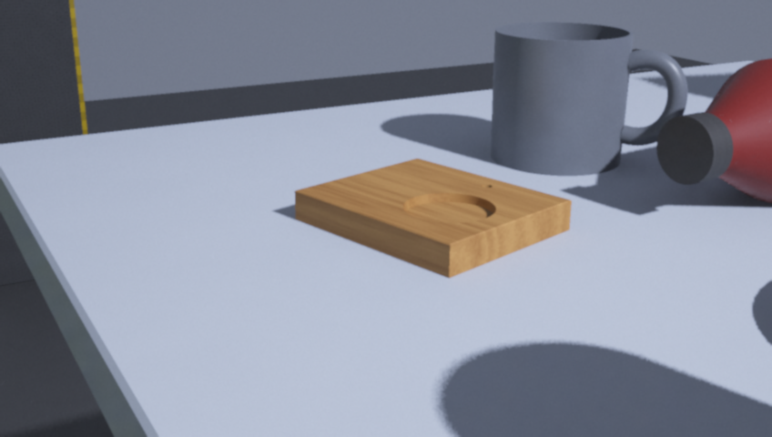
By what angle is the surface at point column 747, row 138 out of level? 73°
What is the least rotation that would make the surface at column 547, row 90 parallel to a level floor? 90°
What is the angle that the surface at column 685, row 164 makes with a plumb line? 0°
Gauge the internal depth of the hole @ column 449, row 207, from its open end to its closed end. 0.4cm
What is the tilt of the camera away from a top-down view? 71°
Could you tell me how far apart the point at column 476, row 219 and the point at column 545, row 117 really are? 11.0cm
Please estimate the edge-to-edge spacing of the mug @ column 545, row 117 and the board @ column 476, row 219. 5.6cm
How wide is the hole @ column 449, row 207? 3.9cm
